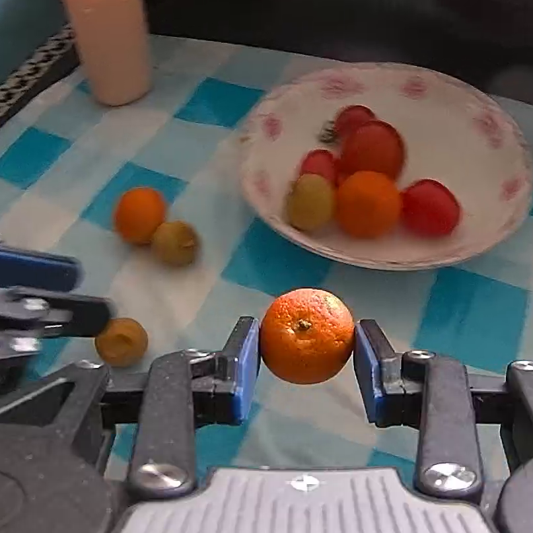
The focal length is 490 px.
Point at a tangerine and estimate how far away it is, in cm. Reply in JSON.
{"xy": [306, 333], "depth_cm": 13.1}
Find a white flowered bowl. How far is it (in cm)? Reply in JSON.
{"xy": [434, 88], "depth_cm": 32.8}
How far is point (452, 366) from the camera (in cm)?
9.1
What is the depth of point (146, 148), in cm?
33.3
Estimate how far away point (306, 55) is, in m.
0.397
